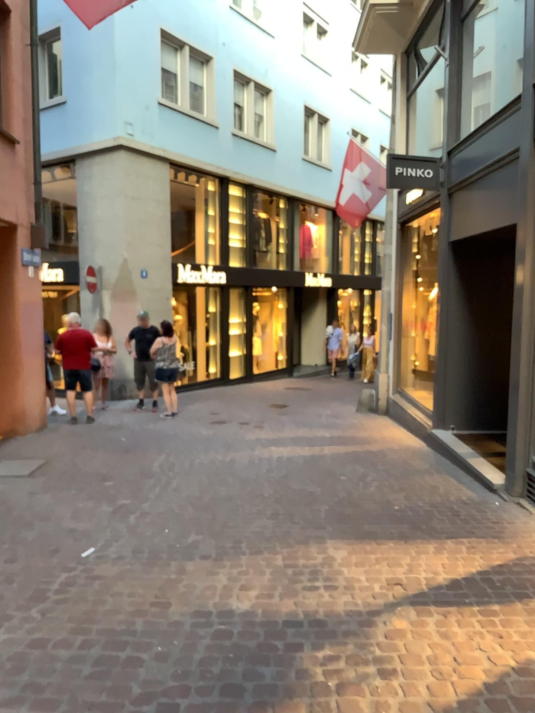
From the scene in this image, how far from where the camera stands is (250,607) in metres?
2.97

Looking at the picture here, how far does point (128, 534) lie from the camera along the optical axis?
13.4 feet

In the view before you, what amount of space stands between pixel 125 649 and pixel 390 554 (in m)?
1.75

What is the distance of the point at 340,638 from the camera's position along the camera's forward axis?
2643 mm

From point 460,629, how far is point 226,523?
6.61 feet

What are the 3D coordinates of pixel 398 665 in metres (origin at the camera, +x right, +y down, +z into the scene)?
(0.53, 1.27, 2.41)

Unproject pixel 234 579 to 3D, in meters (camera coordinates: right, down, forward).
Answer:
(-0.18, 1.27, 3.33)

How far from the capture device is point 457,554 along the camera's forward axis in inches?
144

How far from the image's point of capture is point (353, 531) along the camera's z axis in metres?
4.13

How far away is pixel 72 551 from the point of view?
373 cm

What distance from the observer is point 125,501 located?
4883 mm

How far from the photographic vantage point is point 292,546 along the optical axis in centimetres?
387

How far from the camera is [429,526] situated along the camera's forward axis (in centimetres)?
422

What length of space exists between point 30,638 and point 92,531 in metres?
1.47

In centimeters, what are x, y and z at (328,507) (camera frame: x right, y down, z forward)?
(49, 125, 476)
